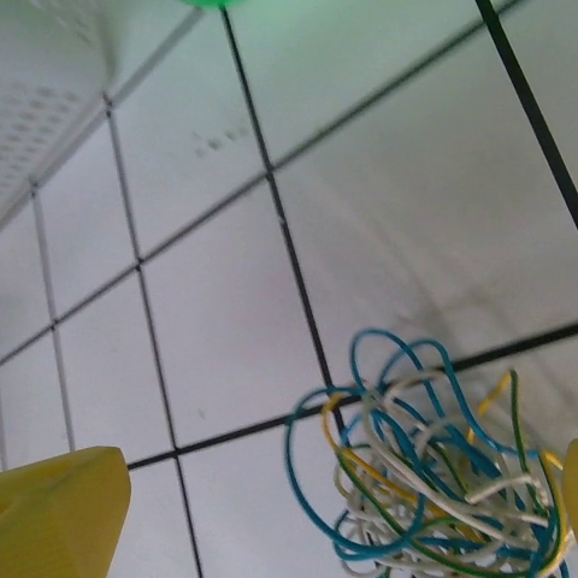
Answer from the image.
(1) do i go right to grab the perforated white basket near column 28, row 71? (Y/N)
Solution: N.
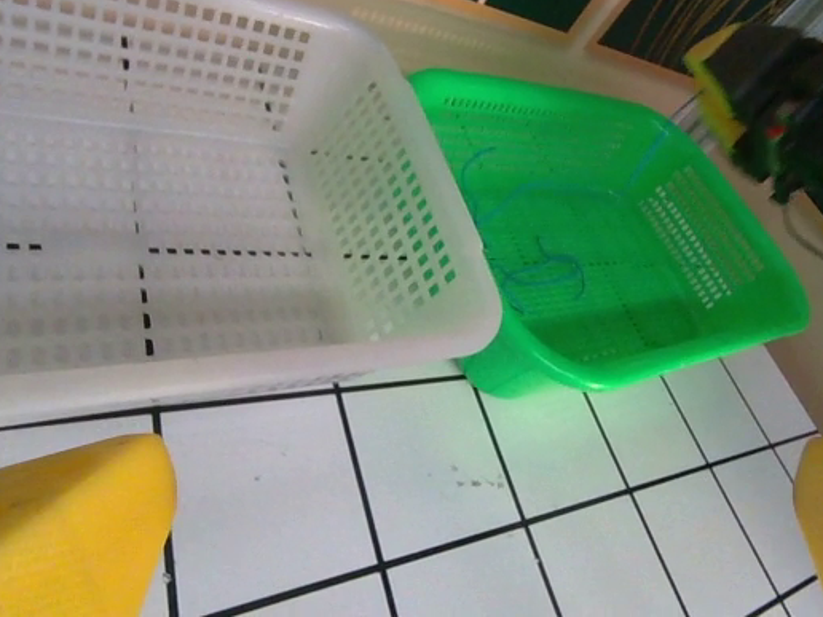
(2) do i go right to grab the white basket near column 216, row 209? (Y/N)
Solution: N.
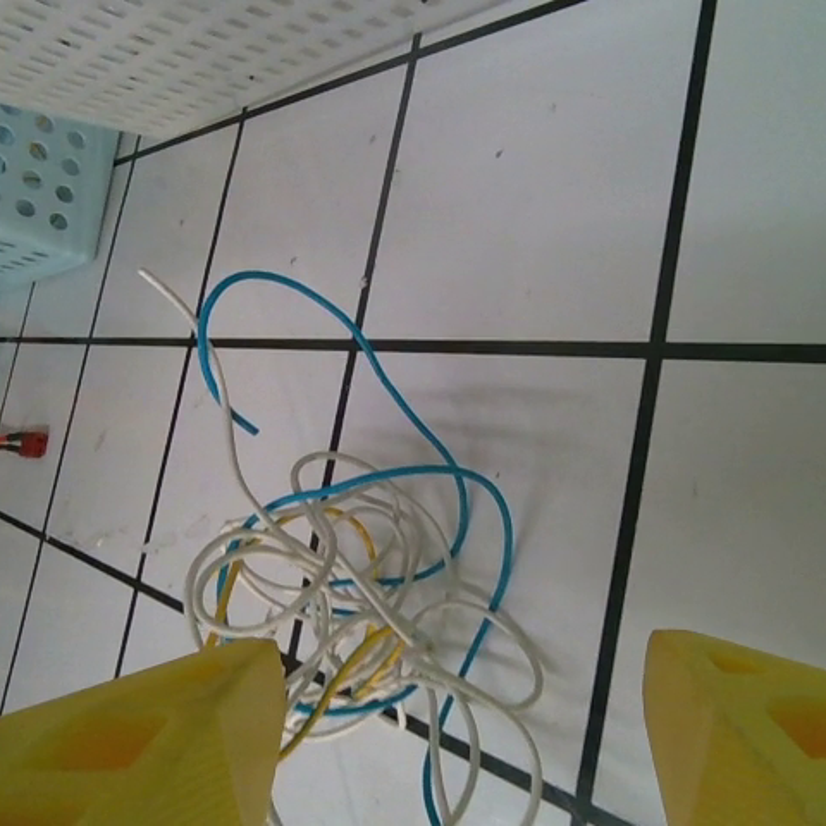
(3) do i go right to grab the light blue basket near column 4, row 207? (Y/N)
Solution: N.
